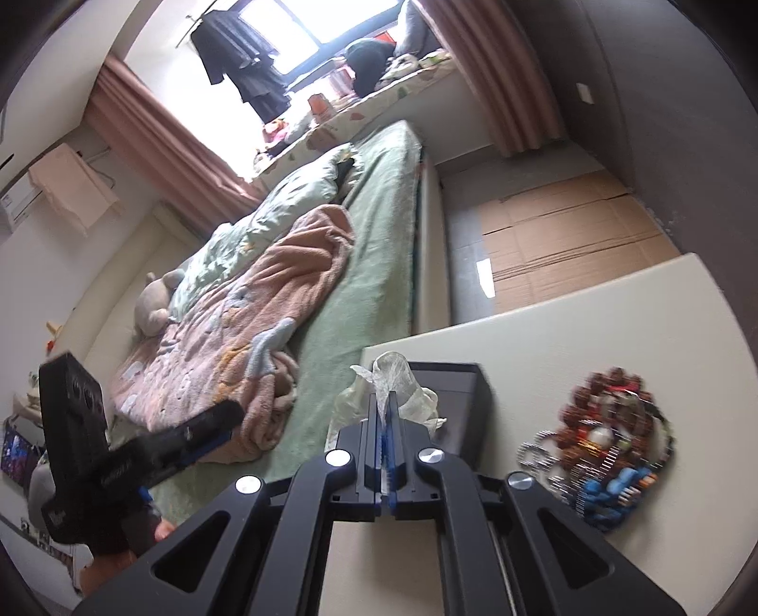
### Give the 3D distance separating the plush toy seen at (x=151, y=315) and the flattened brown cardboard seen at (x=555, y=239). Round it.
74 in

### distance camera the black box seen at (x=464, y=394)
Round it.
8 in

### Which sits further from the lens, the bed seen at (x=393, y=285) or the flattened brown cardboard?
The flattened brown cardboard

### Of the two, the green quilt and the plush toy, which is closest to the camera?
The green quilt

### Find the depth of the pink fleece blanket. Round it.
18 in

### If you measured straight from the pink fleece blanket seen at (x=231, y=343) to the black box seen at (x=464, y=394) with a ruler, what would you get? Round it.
16 in

